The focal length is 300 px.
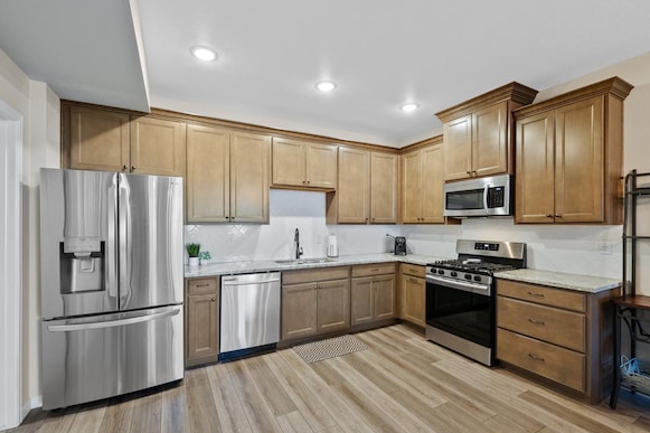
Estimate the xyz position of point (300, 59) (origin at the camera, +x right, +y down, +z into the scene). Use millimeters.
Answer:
(-204, -1261, 2471)

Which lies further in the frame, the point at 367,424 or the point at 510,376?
the point at 510,376

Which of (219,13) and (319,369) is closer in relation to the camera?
(219,13)

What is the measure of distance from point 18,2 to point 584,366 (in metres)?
4.18

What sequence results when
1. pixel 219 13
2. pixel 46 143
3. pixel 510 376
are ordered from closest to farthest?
1. pixel 219 13
2. pixel 46 143
3. pixel 510 376

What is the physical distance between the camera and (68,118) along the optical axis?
8.65 ft

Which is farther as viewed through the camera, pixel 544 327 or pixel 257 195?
pixel 257 195

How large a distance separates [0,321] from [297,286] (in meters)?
2.35

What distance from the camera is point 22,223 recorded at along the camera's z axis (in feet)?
6.84

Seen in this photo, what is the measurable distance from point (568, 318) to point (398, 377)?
1.43 m

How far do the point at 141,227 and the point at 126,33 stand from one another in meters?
1.37

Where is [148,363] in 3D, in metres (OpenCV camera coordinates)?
(-1.44, 1.19, 2.39)

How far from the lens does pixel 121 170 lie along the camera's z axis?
2.84 m

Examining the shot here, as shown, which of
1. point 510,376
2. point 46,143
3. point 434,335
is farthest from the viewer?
point 434,335

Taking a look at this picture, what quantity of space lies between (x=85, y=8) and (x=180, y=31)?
673 mm

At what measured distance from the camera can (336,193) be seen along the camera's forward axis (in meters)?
4.09

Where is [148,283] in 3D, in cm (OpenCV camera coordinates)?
(-145, 55, 242)

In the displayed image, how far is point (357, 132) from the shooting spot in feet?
14.4

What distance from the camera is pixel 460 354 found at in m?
3.17

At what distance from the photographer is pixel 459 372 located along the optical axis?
283 cm

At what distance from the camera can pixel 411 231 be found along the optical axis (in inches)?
186

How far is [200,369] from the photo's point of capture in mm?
2803

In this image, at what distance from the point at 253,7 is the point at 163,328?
8.10ft
